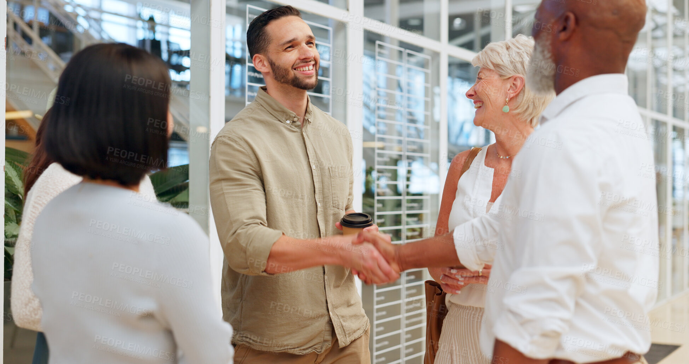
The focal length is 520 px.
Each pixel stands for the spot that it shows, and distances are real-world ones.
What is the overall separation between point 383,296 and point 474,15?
2485 millimetres

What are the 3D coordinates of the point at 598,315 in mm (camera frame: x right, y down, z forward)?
(488, 257, 1000)

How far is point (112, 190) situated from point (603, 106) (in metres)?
0.98

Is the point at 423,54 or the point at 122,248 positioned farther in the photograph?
the point at 423,54

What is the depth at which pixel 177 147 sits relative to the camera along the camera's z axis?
2.38 metres

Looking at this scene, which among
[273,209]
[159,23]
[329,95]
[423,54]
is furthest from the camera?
[423,54]

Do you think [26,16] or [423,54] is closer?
[26,16]

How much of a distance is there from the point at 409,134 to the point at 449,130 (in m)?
0.56

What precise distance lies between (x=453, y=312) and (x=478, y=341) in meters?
0.15

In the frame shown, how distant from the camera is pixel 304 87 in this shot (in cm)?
189

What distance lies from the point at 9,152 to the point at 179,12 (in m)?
0.95

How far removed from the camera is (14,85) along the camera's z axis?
196cm

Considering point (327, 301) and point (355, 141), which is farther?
point (355, 141)

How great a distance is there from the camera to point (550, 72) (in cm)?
121

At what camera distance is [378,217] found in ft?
11.3

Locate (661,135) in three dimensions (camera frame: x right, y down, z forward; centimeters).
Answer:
(445, -66, 730)

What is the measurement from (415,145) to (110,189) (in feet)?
9.79

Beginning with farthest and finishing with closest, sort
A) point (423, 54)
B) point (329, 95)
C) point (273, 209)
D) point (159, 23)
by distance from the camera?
1. point (423, 54)
2. point (329, 95)
3. point (159, 23)
4. point (273, 209)

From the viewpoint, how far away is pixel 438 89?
396cm

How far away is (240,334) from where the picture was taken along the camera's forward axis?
1.75m

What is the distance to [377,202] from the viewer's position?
3414 millimetres

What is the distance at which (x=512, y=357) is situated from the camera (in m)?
0.99

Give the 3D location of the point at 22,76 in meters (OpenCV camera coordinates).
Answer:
(-1.23, -0.40, 1.98)
